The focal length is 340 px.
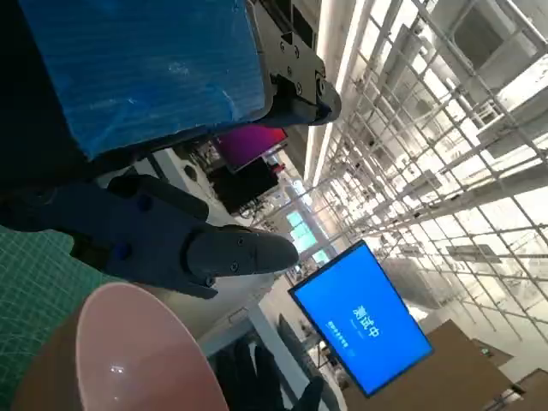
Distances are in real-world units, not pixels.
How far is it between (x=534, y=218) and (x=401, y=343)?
2770mm

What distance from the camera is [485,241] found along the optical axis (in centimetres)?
409.3

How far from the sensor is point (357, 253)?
1270 mm

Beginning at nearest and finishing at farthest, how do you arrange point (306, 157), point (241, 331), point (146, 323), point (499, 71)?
point (146, 323), point (241, 331), point (499, 71), point (306, 157)

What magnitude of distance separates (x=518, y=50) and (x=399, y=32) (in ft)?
4.10

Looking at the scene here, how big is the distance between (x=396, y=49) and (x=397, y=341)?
3218 millimetres

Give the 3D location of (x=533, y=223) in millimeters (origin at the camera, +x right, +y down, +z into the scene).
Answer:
(2469, 146, 3155)

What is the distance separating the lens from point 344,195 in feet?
19.51

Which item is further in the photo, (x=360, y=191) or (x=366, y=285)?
(x=360, y=191)

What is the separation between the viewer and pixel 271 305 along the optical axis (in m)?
1.30

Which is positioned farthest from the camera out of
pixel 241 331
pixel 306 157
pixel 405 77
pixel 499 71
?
pixel 306 157

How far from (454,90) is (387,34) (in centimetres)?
93.8

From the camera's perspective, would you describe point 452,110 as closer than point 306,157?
Yes

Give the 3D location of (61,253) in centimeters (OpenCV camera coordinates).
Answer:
(-25.2, 5.5, 39.6)

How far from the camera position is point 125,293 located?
0.28 meters

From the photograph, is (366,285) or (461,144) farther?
(461,144)

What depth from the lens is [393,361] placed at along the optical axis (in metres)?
1.26

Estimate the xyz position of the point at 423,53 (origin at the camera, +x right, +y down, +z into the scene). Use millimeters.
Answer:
(1459, -1495, 3228)

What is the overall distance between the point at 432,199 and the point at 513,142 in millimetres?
1740

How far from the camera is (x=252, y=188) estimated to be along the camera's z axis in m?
1.94

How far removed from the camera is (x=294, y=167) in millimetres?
5682

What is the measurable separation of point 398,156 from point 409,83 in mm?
1319

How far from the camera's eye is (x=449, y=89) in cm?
317.5
